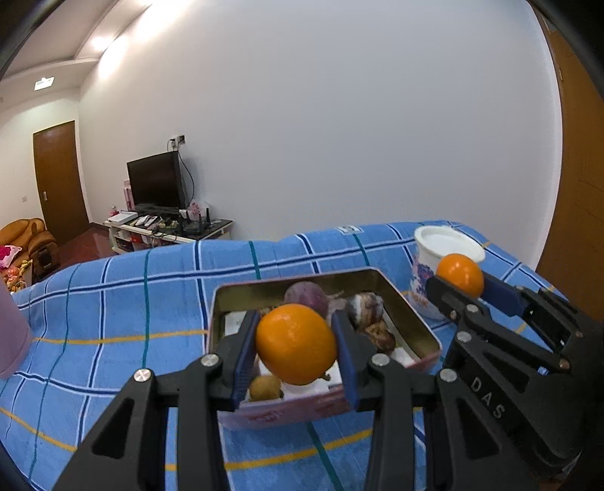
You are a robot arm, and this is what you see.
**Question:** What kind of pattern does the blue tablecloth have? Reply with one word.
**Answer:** Plaid

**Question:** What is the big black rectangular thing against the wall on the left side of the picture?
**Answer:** A television

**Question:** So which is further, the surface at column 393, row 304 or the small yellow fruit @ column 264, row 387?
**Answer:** The surface at column 393, row 304

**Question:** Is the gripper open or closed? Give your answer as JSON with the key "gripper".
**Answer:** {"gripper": "open"}

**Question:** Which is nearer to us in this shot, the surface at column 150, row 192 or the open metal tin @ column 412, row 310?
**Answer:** The open metal tin @ column 412, row 310

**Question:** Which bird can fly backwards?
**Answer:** The hummingbird

